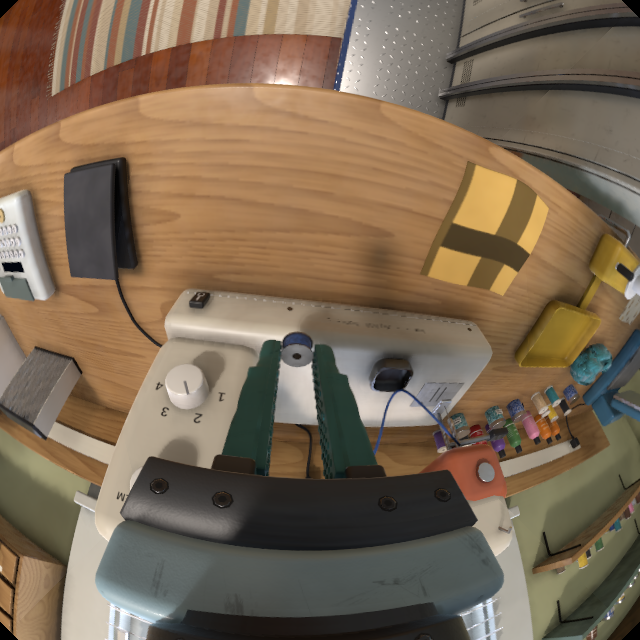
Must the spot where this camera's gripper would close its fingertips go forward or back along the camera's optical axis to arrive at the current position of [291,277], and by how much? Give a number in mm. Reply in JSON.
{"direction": "forward", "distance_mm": 115}

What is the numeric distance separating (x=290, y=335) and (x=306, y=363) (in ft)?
0.067

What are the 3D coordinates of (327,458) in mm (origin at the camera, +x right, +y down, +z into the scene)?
(3, 47, 81)

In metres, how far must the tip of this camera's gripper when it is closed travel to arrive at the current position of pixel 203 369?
0.098

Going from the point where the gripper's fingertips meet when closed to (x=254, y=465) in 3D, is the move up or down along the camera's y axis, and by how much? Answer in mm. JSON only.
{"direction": "down", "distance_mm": 20}

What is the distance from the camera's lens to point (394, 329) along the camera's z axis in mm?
271

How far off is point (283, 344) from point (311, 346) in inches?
0.72

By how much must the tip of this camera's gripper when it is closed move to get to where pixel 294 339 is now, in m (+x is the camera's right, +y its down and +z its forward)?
(-0.001, -0.010, -0.005)

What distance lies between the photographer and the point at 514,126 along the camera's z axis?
1.019 ft

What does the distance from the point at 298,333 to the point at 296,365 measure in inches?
0.82

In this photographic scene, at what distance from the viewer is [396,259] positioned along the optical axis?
0.885ft

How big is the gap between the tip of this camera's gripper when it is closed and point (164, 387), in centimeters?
11.9

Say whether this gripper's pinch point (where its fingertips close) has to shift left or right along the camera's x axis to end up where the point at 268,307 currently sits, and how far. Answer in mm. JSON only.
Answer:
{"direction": "left", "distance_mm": 38}

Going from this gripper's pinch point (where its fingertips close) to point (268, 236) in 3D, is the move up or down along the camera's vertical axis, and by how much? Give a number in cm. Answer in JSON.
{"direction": "up", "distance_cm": 10.5}

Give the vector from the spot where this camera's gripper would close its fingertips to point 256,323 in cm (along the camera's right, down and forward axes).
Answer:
(-4.5, -1.8, 7.9)

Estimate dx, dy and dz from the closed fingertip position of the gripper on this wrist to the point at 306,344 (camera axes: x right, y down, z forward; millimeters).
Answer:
(6, -7, -5)

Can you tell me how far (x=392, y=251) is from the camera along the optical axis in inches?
10.39

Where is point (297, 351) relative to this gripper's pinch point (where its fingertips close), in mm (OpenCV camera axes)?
(1, -2, -7)

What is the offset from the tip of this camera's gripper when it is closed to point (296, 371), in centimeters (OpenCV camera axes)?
(-1.0, 3.2, 10.4)

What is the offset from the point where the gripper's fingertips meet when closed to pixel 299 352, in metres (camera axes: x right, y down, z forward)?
(0.002, -0.002, -0.006)
